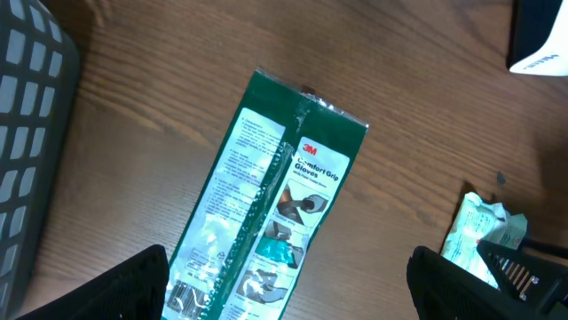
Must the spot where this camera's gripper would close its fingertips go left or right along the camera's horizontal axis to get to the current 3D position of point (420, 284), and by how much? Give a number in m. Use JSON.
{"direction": "right", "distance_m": 0.042}

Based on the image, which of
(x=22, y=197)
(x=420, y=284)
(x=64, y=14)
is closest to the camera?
(x=420, y=284)

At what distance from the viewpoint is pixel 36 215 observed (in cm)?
28.4

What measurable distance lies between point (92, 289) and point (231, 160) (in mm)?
242

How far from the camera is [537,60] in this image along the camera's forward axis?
0.304m

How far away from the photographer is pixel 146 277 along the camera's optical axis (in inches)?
3.40

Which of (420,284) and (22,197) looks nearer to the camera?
(420,284)

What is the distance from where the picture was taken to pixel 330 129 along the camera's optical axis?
31.4 cm

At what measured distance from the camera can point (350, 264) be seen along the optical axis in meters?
0.332

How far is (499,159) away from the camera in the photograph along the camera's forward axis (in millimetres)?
339

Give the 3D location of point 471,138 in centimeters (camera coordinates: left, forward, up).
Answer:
(-21.7, 33.5, 2.6)

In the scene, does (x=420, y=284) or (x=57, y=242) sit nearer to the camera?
(x=420, y=284)

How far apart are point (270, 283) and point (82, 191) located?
0.224 metres

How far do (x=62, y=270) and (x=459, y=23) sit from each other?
20.49 inches

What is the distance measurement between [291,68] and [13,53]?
0.230 meters

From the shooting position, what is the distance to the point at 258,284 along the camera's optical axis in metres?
0.305

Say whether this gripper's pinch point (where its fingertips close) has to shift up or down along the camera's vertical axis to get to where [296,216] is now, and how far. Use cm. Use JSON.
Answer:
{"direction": "down", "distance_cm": 2.5}

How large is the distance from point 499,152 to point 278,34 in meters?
0.292

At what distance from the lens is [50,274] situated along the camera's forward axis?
307 millimetres

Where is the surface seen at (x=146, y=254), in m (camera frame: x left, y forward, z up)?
(0.043, 0.088, -0.029)

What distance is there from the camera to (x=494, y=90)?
335 millimetres

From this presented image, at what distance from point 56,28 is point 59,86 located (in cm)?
5.0

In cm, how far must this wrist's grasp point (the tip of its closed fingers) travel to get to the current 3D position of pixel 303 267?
25.0

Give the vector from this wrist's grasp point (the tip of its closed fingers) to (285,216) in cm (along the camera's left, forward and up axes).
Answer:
(0.0, 21.0, -2.5)

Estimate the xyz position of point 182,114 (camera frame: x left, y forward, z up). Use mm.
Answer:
(112, 310, 50)

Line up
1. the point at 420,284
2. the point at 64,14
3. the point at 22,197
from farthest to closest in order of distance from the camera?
1. the point at 64,14
2. the point at 22,197
3. the point at 420,284

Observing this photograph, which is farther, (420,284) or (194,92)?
(194,92)
